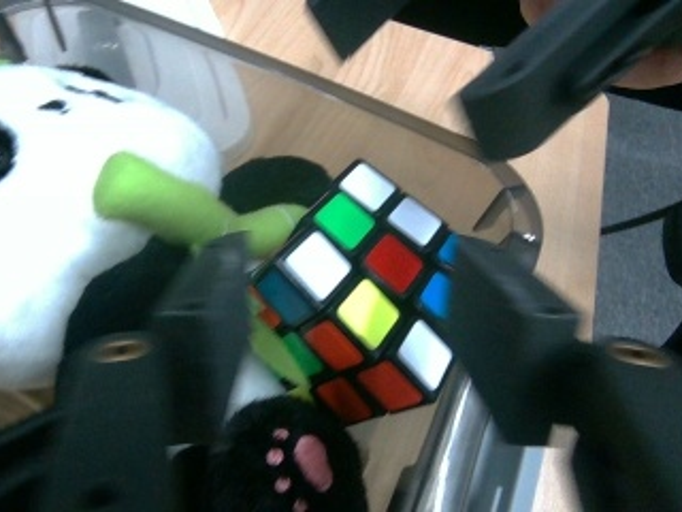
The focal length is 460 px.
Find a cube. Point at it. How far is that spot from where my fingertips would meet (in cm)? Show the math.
Where the fingertips would meet: pixel (346, 287), depth ≈ 11.4 cm
Cube: pixel (356, 293), depth ≈ 12.4 cm
Ahead = object depth − fingertip depth = 12.4 − 11.4 = 1.0 cm
Right of the fingertips ≈ 0.4 cm
Down from the fingertips ≈ 0.2 cm
Total distance = √(ahead² + right² + down²) = √(1.0² + 0.4² + 0.2²) = 1.1 cm
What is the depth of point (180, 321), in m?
0.07
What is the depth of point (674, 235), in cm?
33.9
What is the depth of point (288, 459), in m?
0.11
